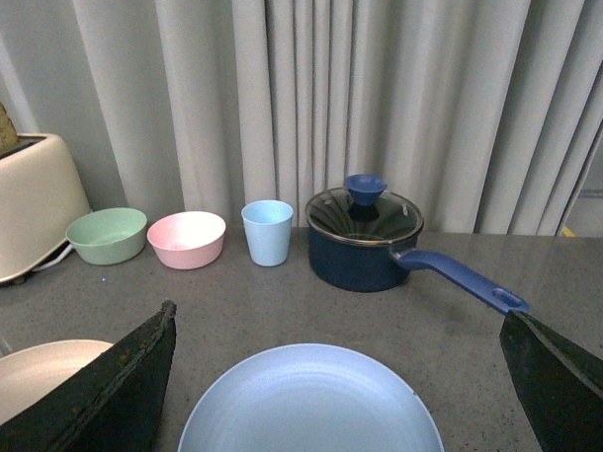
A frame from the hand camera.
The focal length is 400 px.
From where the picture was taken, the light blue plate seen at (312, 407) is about 38.7 cm away.
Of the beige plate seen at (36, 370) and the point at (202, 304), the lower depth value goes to the beige plate seen at (36, 370).
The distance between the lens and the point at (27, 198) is 54.9 cm.
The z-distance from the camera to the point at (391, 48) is 57.6 cm.
